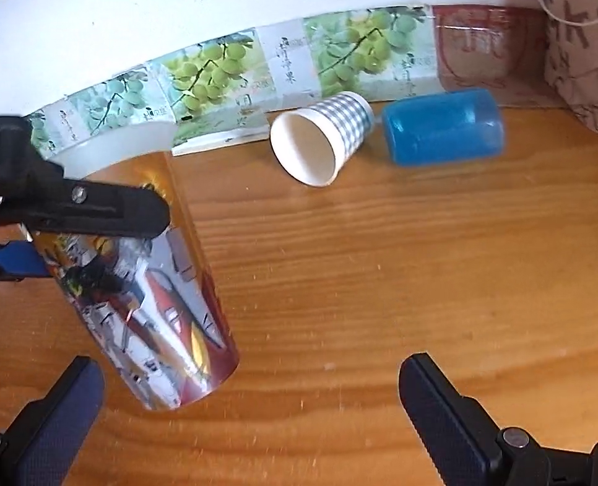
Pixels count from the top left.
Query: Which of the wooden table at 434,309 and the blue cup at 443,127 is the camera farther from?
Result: The blue cup
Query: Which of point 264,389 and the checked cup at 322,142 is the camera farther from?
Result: The checked cup at 322,142
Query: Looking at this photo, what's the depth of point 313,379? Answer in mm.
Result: 227 millimeters
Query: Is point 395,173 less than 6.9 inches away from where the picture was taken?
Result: Nope
